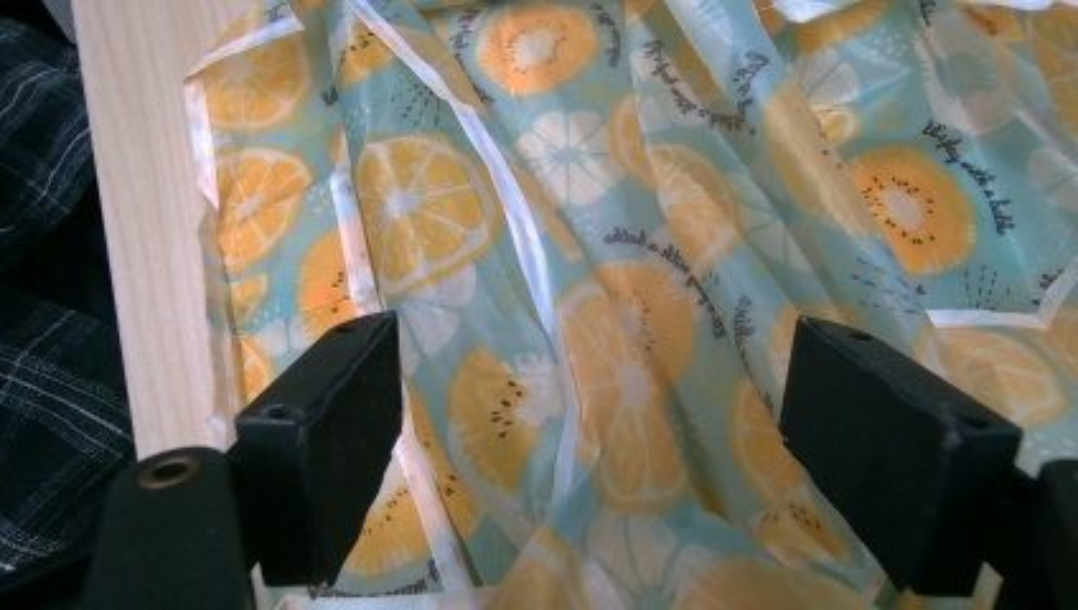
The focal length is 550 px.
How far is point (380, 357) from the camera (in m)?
0.088
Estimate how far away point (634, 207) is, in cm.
18.2
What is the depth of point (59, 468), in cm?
20.7
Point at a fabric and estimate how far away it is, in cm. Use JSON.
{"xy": [552, 174], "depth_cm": 18.9}
